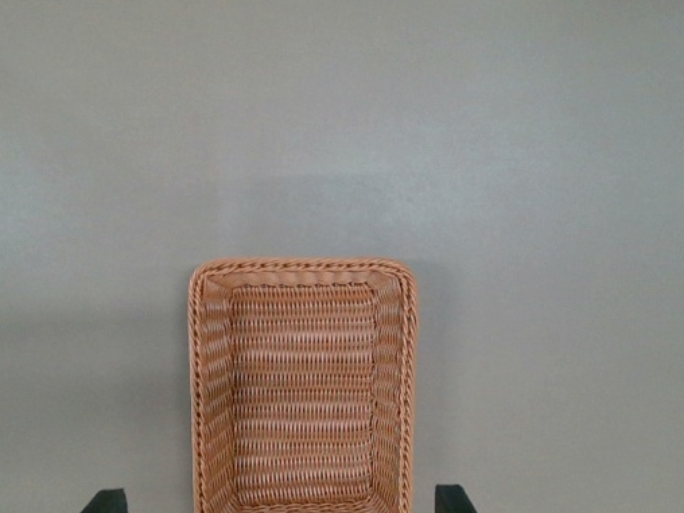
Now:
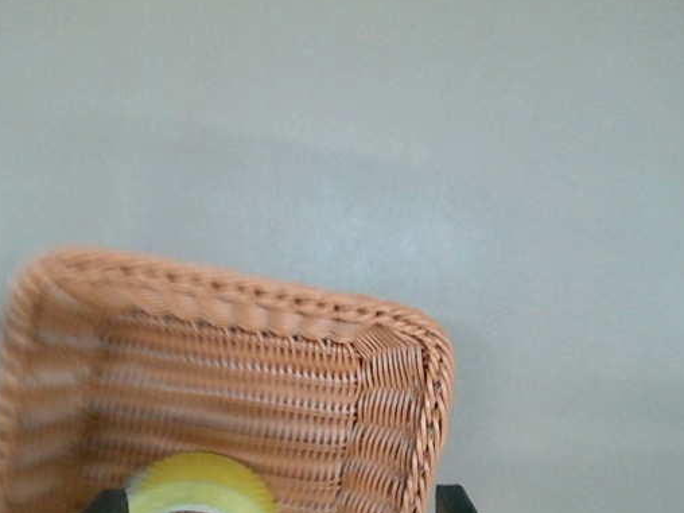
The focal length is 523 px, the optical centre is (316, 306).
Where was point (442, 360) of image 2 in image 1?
[409, 283]
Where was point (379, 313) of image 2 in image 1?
[371, 264]
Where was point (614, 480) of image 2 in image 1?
[542, 337]
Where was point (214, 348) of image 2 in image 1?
[290, 298]
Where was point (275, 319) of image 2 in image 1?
[319, 277]
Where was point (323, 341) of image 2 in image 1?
[349, 284]
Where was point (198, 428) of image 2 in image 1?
[290, 343]
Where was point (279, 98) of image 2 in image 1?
[299, 153]
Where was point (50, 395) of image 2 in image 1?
[213, 335]
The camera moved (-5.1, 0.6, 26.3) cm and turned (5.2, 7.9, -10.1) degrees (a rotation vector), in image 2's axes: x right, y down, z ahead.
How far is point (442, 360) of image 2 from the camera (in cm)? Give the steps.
Same point in image 1: (409, 283)
Lens distortion: small
With the camera's turn undone = (409, 283) rotated by (-5.2, -7.9, 10.1) degrees = (335, 340)
Disparity in x = 335 − 442 = -107 px
Pixels from centre = 335 − 316 = 19 px
Depth = (focal length × move right − pixels from centre × move ahead) / disparity = (523 × (-5.1) − 19 × 26.3) / (-107) = (-2667.3 − 499.7) / (-107) = -3167 / (-107) = 29.6 cm
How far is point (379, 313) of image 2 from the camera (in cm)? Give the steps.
Same point in image 1: (371, 264)
Lens distortion: small
With the camera's turn undone = (371, 264) rotated by (-5.2, -7.9, 10.1) degrees = (301, 315)
Disparity in x = 301 − 379 = -78 px
Pixels from centre = 301 − 316 = -15 px
Depth = (focal length × move right − pixels from centre × move ahead) / disparity = (523 × (-5.1) − (-15) × 26.3) / (-78) = (-2667.3 − (-394.5)) / (-78) = -2272.8 / (-78) = 29.1 cm
